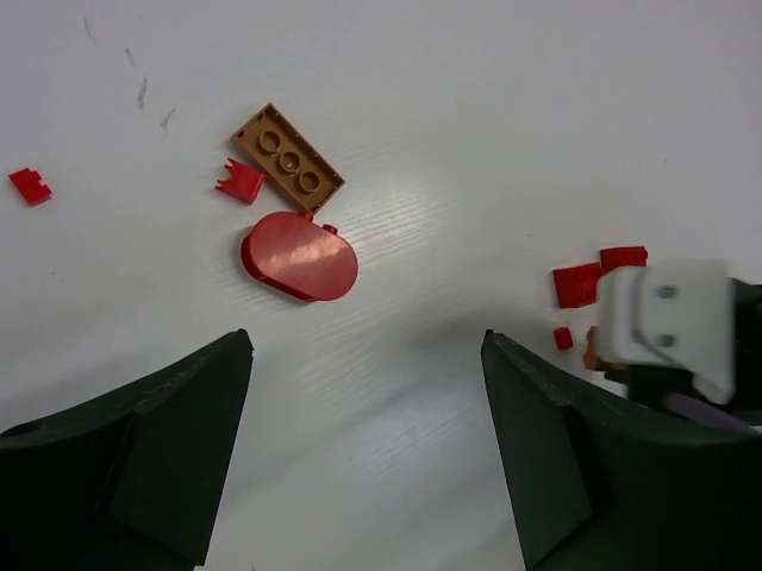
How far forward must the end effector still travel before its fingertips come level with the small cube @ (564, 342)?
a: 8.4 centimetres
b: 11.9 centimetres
b
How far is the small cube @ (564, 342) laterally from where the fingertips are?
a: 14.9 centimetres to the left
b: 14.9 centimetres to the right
b
